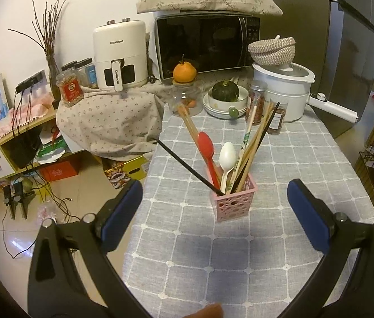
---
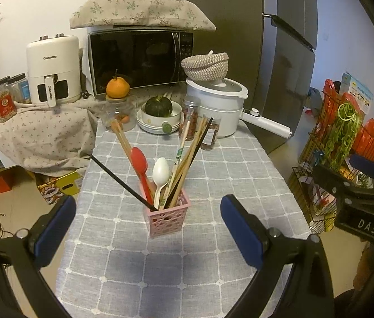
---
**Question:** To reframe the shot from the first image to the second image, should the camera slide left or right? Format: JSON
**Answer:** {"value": "right"}

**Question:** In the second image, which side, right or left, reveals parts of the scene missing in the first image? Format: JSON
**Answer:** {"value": "right"}

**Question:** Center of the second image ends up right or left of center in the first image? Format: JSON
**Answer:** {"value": "right"}

